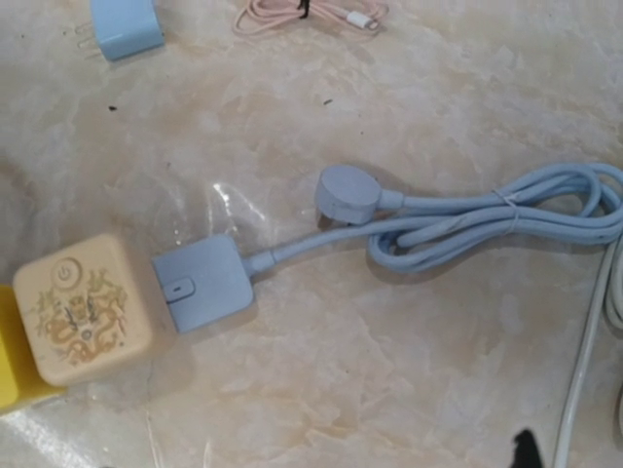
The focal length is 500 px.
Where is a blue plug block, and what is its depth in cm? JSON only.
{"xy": [204, 280], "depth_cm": 26.5}
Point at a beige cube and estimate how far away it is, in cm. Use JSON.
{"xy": [95, 316], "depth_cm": 20.2}
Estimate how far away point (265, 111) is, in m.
0.319
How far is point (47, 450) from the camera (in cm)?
26.5
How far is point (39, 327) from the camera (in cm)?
19.9
